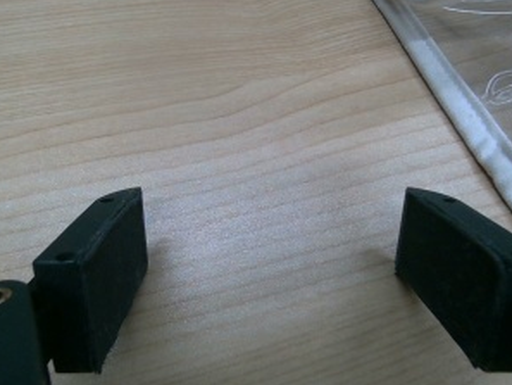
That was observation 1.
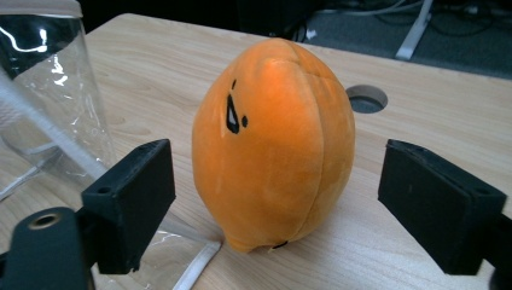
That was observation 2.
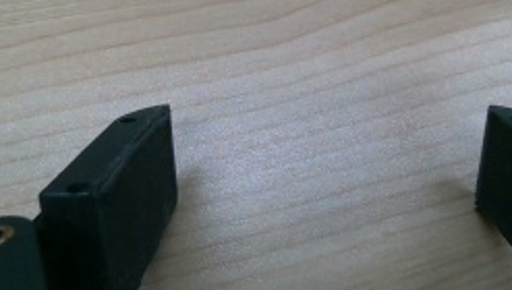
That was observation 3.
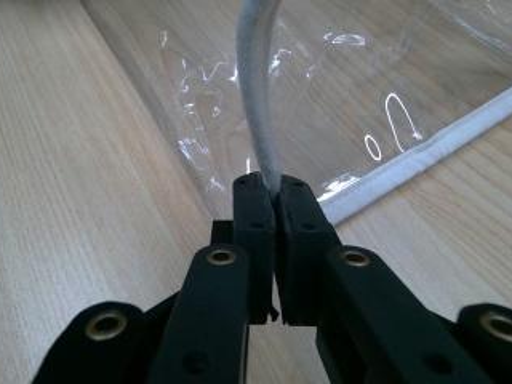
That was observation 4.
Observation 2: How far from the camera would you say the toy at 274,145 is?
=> Roughly 0.127 meters.
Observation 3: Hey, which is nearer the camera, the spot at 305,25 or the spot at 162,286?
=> The spot at 162,286 is in front.
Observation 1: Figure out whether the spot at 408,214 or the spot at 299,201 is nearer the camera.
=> The spot at 408,214 is closer.
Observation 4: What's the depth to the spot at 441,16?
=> I'd say 0.222 meters.
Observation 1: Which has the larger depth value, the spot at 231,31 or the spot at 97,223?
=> The spot at 231,31, I'd say.
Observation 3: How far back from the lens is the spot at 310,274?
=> 0.125 meters, roughly.
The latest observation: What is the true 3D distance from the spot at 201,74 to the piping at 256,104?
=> Roughly 0.105 meters in a straight line.
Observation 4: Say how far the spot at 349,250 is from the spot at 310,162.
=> Looks like 0.087 meters.
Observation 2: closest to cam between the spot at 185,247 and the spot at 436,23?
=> The spot at 185,247 is closest.
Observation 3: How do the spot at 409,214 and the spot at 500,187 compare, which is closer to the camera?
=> That's the spot at 500,187.
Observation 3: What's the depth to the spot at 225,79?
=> Estimated at 0.149 meters.
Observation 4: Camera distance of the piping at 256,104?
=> 0.094 meters, roughly.
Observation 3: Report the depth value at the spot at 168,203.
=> 0.098 meters from the camera.
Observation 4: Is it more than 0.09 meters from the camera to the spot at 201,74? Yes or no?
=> Yes.
